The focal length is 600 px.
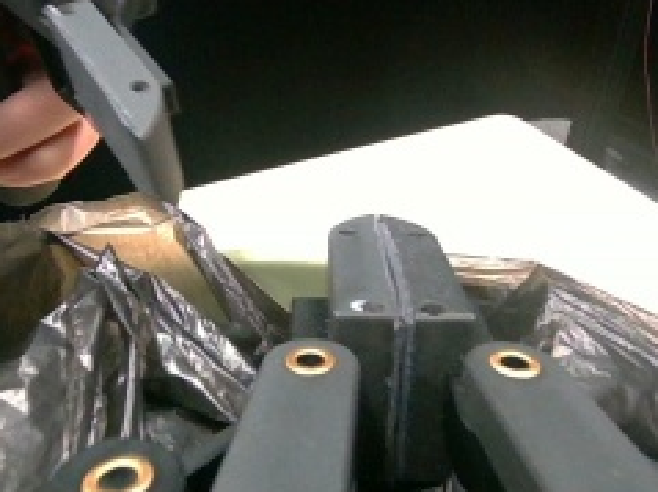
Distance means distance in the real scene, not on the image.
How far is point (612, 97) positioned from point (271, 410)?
171.6cm

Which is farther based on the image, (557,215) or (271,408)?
(557,215)

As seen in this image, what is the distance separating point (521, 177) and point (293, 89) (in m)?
0.74

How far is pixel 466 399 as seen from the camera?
71 millimetres

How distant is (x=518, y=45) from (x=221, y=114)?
75.0 centimetres

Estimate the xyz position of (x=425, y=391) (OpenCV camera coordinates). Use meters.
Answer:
(0.012, 0.019, 0.079)

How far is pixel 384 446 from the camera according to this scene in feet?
0.27

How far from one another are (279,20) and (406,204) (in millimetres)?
726

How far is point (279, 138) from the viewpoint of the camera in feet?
4.28

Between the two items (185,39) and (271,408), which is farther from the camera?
(185,39)

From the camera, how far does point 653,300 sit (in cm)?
47.2

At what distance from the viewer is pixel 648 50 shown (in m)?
1.47

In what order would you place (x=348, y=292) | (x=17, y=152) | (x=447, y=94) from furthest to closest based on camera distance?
(x=447, y=94) > (x=17, y=152) > (x=348, y=292)

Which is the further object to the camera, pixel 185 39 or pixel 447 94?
pixel 447 94

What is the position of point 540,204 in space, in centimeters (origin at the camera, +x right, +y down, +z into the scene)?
(20.2, -4.0, 57.5)

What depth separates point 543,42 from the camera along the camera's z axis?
1.47 metres

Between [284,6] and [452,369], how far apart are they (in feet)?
3.85

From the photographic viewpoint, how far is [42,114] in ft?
0.58

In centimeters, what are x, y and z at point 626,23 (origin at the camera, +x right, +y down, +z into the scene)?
(71.8, -54.0, 143.2)

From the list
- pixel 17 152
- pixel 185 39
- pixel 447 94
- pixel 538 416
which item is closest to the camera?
pixel 538 416

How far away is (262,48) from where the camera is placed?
117.2 centimetres

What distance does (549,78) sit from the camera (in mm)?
1544

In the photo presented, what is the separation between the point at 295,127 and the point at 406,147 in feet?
2.23
